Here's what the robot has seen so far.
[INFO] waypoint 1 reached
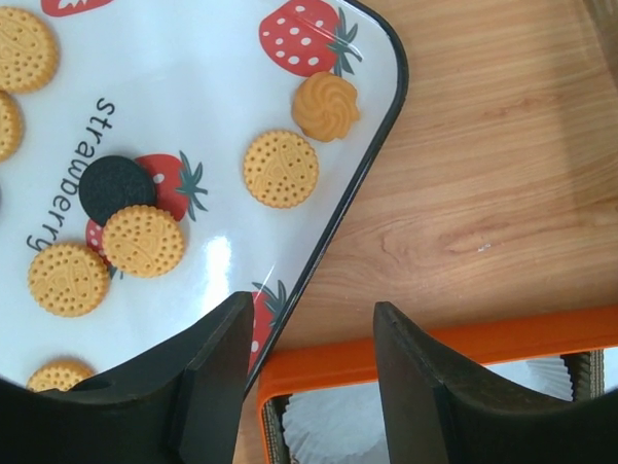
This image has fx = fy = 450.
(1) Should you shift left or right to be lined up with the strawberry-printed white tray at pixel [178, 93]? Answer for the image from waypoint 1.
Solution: Hmm, left.
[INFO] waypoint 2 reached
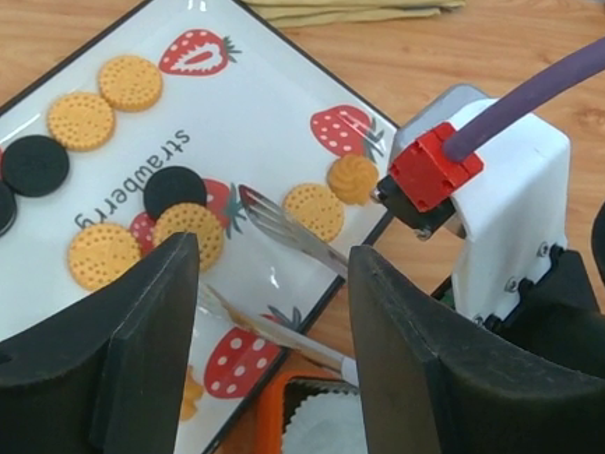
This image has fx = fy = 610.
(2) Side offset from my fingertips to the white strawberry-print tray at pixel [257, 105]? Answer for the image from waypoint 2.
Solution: 17 mm left, more or less.
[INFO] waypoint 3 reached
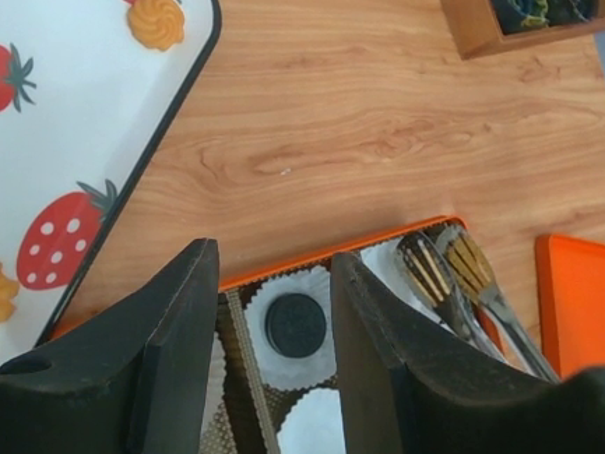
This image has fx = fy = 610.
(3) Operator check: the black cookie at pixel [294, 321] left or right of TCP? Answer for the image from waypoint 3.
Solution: Right for the black cookie at pixel [294, 321].
